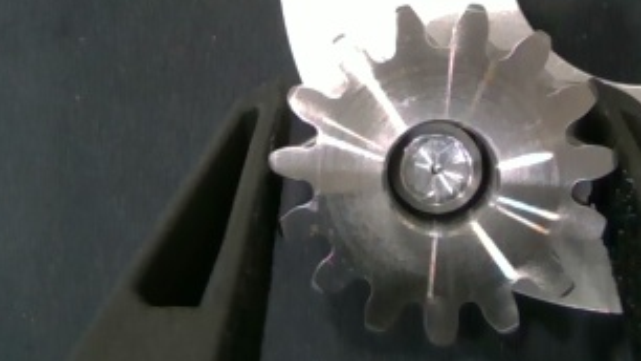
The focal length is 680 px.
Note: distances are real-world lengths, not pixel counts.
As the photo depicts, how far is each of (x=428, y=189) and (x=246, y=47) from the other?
6.3 centimetres

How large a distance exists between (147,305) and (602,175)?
2.50 inches

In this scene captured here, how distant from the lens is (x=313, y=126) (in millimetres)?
102

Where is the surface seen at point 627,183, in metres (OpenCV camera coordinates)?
(0.043, 0.000, 0.092)

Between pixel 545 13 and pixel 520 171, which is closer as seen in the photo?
pixel 520 171

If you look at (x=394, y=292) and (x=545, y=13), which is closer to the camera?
(x=394, y=292)

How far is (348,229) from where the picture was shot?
98 millimetres

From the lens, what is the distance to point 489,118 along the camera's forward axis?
0.311ft

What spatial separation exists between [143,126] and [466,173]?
0.262 feet

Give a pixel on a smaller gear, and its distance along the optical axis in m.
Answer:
(440,198), 0.096 m

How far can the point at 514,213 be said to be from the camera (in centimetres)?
9.5

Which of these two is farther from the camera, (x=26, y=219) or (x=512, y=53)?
(x=26, y=219)

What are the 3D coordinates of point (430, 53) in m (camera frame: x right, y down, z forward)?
(0.016, -0.018, 0.096)

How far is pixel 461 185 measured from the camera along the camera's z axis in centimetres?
9.6

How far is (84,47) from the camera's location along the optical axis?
5.87 inches

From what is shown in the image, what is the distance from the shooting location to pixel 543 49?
0.096 meters

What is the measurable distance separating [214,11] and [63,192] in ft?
0.171

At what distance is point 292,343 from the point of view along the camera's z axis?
0.495 feet
